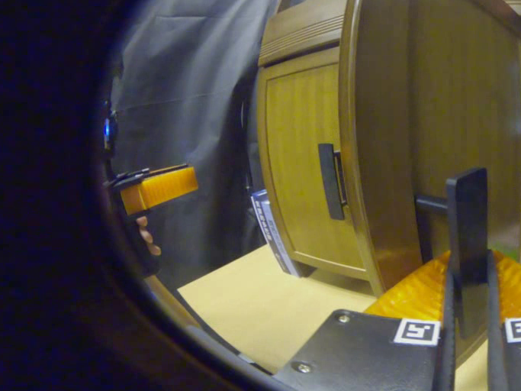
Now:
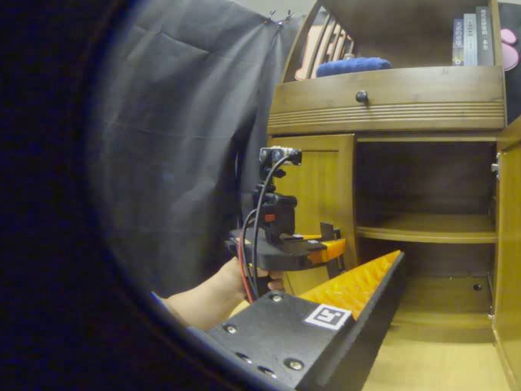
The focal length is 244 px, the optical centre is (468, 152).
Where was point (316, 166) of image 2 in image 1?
[313, 84]
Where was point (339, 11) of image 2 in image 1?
out of view
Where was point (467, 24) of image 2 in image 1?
out of view
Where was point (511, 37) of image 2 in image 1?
out of view
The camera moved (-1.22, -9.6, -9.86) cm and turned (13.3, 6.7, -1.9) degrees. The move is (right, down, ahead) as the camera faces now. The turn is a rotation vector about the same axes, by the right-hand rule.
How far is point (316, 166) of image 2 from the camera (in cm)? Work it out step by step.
In image 1: (313, 84)
Lens distortion: too large to triangulate
Depth ≈ 44.4 cm
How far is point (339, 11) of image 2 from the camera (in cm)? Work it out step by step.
In image 1: out of view, so can't triangulate
Depth ≈ 68.4 cm
